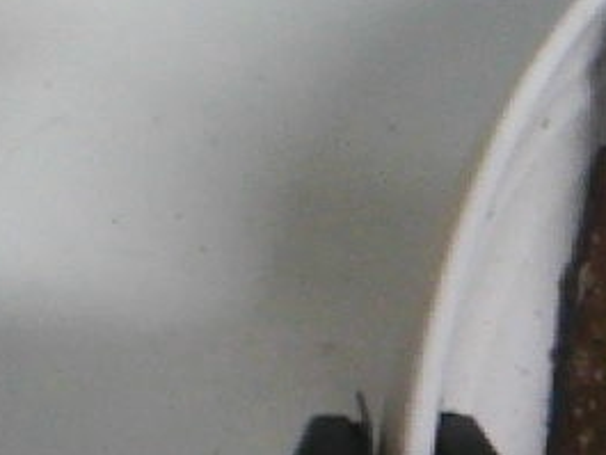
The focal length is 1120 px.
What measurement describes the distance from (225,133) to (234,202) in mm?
13

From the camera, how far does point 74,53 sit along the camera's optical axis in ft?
0.633

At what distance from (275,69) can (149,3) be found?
28 mm

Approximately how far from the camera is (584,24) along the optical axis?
5.37 inches

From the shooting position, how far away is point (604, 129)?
0.566 ft

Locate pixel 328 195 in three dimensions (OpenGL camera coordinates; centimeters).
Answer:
(0.5, 0.6, -22.1)

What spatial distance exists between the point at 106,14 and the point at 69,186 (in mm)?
32

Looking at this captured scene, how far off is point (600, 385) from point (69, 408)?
0.268ft

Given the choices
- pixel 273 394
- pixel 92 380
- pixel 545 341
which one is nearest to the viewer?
pixel 545 341

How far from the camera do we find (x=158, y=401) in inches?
7.43

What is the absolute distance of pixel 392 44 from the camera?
0.788 ft

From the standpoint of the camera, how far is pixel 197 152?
0.669 feet

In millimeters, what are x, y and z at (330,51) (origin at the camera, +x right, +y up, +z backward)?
(6, 36, -229)

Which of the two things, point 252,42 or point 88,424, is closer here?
point 88,424

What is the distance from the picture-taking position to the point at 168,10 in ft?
0.677

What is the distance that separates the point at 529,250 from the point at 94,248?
0.235ft

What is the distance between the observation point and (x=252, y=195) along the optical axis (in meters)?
0.209

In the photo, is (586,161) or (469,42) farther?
(469,42)

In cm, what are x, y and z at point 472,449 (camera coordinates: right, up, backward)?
(1.7, -2.2, -11.0)

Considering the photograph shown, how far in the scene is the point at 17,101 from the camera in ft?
0.606

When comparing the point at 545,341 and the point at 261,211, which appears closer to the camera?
the point at 545,341

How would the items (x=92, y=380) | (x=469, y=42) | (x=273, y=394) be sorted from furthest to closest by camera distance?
1. (x=469, y=42)
2. (x=273, y=394)
3. (x=92, y=380)

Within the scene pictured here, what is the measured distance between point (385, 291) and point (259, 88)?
48 mm
